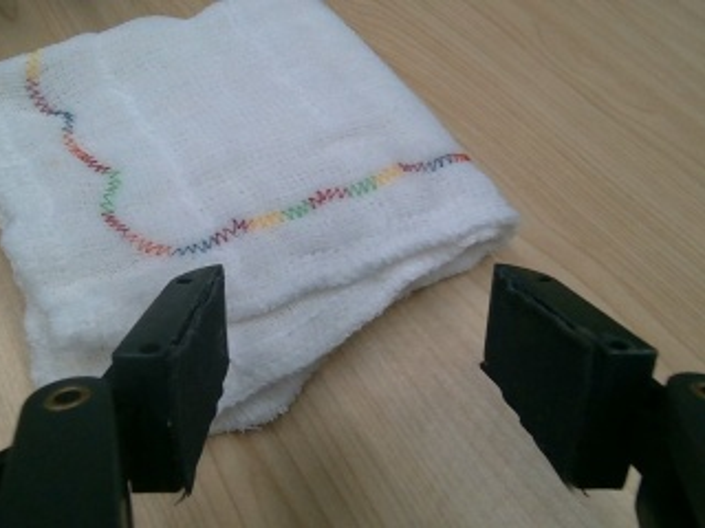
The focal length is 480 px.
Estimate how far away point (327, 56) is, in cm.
17.1
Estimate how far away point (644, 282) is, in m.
0.176
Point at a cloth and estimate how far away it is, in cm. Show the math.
Position in the image: (214, 137)
Edges: (18, 279), (449, 134)
Span in pixels = sqrt((449 - 18)^2 + (279 - 134)^2) = 455 px
Actual span ≈ 14.1 cm
Depth = focal length * actual span / span in pixels = 480 * 14.1 / 455 = 14.9 cm
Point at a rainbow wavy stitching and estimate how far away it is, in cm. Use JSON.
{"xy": [241, 225], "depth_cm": 14.2}
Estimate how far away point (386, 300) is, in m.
0.143
